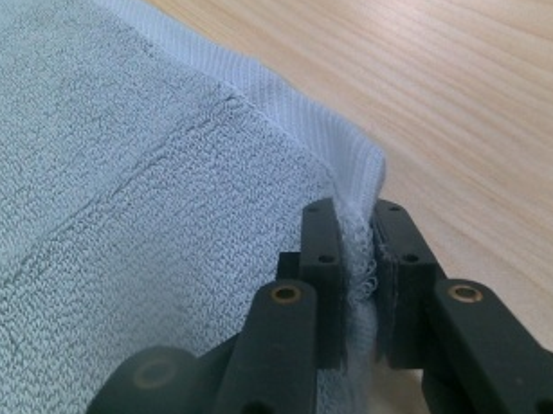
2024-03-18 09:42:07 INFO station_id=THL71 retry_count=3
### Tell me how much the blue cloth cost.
Can't tell from the photo.

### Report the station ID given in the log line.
The station ID is THL71.

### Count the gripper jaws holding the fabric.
Two.

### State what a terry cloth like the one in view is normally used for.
Drying or wiping things.

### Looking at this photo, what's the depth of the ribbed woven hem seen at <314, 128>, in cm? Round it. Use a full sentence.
The camera is separated from the ribbed woven hem seen at <314, 128> by 13cm.

